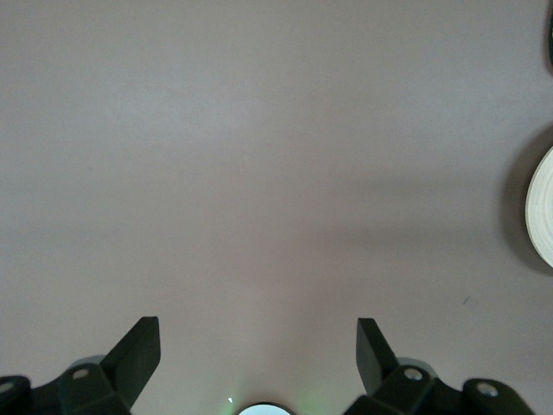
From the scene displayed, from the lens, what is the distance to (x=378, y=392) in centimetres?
9.5

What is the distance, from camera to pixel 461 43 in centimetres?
54.7

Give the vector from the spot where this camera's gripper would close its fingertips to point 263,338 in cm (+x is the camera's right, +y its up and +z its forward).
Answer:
(-2.0, -19.3, 50.6)

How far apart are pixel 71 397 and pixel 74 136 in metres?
0.63

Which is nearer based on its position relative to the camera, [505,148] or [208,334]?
[505,148]

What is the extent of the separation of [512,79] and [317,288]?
0.49m

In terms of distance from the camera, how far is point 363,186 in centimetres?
60.0

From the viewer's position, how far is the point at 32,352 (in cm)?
69.9

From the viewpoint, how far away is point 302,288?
2.117ft

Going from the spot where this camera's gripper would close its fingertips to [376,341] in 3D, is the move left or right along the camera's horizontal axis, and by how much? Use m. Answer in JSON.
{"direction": "right", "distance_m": 0.047}

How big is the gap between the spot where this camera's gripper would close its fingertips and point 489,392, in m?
0.10

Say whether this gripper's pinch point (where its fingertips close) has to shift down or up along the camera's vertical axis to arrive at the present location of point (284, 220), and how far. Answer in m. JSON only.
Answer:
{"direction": "up", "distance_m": 0.046}

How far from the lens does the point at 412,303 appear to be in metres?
0.64

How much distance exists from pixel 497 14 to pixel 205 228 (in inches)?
23.99

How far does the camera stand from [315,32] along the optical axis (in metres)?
0.55

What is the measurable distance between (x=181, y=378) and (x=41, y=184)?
0.47 metres

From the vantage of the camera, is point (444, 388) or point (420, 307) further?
point (420, 307)

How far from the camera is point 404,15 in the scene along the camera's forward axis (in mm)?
541

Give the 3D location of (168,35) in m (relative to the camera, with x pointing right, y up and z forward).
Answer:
(-0.188, 0.298, 0.561)

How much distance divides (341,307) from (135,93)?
0.55 m

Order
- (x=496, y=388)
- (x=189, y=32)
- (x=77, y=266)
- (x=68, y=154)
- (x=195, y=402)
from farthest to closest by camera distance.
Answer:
(x=195, y=402), (x=77, y=266), (x=68, y=154), (x=189, y=32), (x=496, y=388)

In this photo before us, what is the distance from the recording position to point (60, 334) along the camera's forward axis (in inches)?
27.08

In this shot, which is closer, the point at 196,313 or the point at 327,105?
the point at 327,105

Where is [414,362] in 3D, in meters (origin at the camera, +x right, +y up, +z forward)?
(0.271, -0.304, 0.668)

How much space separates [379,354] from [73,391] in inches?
3.86

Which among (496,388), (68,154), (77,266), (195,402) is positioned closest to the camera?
(496,388)

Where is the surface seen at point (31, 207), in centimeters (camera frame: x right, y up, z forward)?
(-47.4, 0.6, 63.4)
